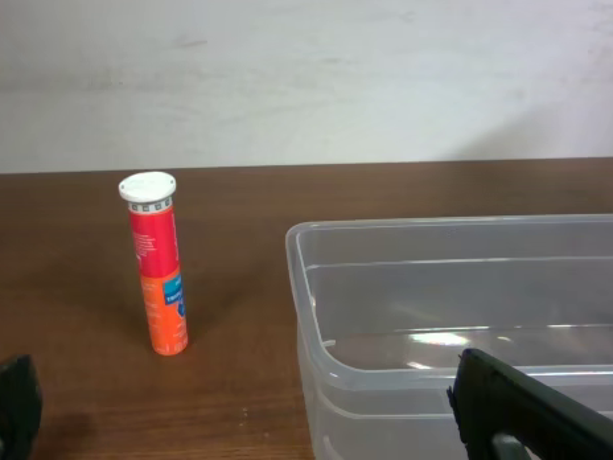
I want to know how far the white cap at <145, 188> is from the camera. Report lengths in m.
0.263 m
What about the container at <542, 290>, within 0.77 m of the jaw tips? (Y/N)
Y
Does reaching the white cap at <145, 188> mean moving the hand left or right?
left
